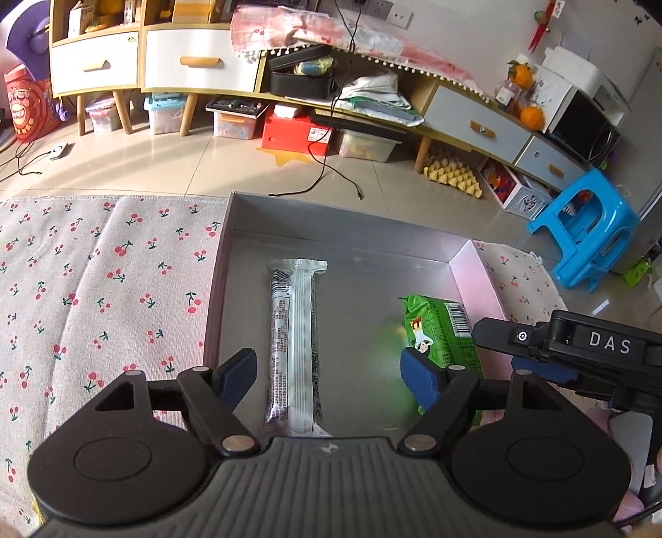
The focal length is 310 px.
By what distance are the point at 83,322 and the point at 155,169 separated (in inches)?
28.99

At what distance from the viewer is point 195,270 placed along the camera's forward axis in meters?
0.232

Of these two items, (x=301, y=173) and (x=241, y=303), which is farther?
(x=301, y=173)

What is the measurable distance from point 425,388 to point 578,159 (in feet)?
4.783

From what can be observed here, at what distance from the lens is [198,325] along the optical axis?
20.7 cm

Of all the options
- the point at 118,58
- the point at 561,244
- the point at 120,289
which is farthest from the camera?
the point at 561,244

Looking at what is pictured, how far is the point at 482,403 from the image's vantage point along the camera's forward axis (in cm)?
8.6

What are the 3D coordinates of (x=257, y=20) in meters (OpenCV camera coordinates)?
(-0.192, -0.711, 0.598)

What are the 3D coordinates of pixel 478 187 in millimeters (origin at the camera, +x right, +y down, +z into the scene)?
(626, -388, 1130)

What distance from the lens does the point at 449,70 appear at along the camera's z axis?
75.5cm

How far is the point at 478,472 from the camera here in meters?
0.047

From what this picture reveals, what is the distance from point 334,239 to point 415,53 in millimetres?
835

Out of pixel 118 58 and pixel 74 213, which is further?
pixel 118 58

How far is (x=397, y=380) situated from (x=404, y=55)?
0.909 metres

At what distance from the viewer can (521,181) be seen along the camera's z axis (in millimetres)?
1074

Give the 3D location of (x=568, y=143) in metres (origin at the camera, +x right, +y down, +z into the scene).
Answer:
(0.973, -0.555, 0.865)

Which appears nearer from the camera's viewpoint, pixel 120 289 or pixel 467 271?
pixel 120 289

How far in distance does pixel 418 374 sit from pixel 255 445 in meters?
0.077

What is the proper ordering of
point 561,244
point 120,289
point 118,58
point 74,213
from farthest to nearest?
point 561,244 → point 118,58 → point 74,213 → point 120,289

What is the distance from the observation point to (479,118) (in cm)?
85.0

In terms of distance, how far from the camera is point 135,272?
215 millimetres

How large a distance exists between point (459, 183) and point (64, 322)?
1252mm

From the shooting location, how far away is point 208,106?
30.90 inches
